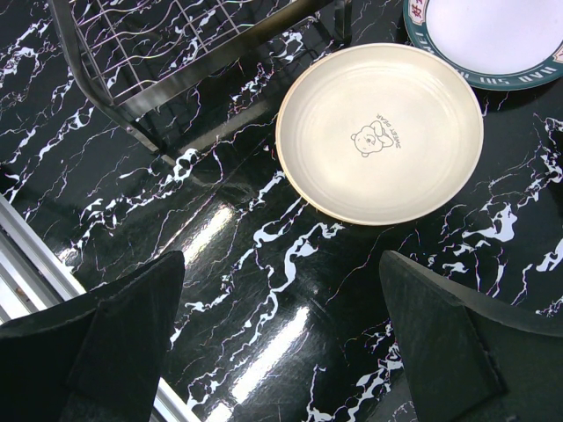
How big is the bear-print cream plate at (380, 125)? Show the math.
Real size: about 19.9 cm
Opposite edges: (276, 134), (482, 134)
Size in the image = 482 - 276 = 206 px
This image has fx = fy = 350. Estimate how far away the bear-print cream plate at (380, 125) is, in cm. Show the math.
Depth = focal length * real size / size in the image = 350 * 19.9 / 206 = 33.8 cm
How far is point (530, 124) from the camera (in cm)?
36.0
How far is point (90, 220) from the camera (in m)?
0.404
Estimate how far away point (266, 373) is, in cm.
34.4
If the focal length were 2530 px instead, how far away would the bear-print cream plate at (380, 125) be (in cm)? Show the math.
Depth = focal length * real size / size in the image = 2530 * 19.9 / 206 = 244.4 cm
